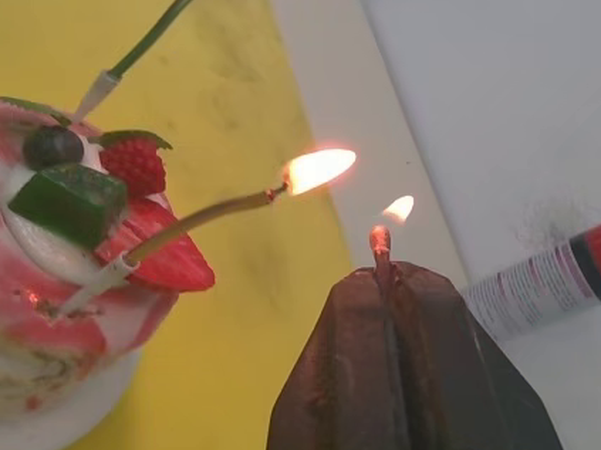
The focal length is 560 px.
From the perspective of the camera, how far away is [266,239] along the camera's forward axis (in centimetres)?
36.3

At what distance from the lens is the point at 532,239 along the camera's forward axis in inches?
23.89

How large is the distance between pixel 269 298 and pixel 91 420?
0.151 metres

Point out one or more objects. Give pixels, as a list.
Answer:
- short match [380,243]

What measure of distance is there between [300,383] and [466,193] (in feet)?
2.104

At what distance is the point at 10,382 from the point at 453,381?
0.140 metres

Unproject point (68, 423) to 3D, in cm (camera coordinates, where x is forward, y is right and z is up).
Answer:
(19.1, -7.7, -6.6)

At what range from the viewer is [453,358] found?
0.067 m

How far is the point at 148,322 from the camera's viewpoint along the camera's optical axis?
0.553ft

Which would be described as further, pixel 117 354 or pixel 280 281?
pixel 280 281

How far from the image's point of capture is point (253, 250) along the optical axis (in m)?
0.346

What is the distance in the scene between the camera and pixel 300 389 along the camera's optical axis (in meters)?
0.069

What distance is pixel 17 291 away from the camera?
14.5 centimetres

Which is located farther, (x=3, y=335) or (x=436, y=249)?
(x=436, y=249)

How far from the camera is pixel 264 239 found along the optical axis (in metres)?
0.361

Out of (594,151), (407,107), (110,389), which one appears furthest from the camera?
(407,107)

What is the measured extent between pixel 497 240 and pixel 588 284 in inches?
6.68

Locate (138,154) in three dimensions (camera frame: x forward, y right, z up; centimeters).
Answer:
(16.9, -4.8, 2.1)
